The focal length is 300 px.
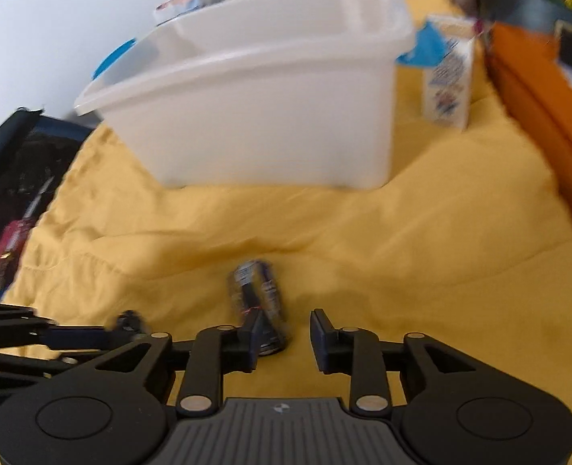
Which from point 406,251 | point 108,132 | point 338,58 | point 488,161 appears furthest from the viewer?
point 108,132

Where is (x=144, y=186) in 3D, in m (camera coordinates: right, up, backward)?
(-0.161, 0.054, -0.315)

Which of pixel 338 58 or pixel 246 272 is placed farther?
pixel 246 272

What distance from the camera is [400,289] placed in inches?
6.87

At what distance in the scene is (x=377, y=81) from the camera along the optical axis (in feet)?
0.504

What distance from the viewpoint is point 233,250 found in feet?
0.721

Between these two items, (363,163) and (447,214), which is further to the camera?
(363,163)

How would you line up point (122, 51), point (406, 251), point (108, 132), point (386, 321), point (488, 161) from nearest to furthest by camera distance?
1. point (386, 321)
2. point (406, 251)
3. point (488, 161)
4. point (122, 51)
5. point (108, 132)

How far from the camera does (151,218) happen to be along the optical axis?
0.279m

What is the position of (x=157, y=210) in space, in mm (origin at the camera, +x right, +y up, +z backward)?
(-129, 23, -284)

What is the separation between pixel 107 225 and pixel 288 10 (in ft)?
0.991

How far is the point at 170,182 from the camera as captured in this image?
0.299m

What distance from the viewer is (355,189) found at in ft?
0.799

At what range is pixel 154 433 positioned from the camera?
4.3 centimetres

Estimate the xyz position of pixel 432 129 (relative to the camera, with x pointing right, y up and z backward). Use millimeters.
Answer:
(147, 105, -265)

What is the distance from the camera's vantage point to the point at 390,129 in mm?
193

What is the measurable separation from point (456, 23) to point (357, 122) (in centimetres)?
15.7

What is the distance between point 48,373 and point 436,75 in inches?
15.22

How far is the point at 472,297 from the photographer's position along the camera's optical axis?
0.516 feet

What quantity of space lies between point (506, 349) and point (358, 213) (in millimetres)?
143

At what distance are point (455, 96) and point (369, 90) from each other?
6.12 inches

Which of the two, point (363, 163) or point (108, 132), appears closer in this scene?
point (363, 163)

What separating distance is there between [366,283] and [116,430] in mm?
163
